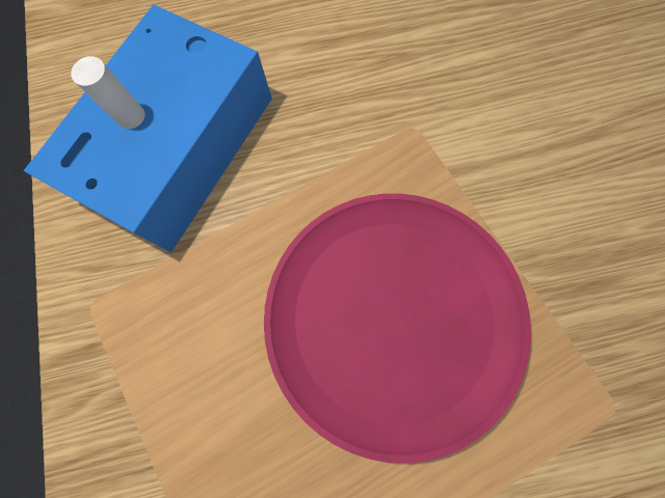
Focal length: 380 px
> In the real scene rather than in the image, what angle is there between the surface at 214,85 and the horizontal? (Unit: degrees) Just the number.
0
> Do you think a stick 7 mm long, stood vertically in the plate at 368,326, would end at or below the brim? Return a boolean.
True
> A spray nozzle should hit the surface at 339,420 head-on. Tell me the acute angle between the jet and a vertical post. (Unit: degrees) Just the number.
32
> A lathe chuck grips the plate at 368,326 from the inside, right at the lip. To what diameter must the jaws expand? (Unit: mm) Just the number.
183
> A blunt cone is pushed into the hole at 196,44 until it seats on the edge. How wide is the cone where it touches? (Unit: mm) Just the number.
16
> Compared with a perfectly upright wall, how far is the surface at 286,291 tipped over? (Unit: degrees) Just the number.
56
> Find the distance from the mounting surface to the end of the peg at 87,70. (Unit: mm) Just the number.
48
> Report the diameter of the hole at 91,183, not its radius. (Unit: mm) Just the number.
8
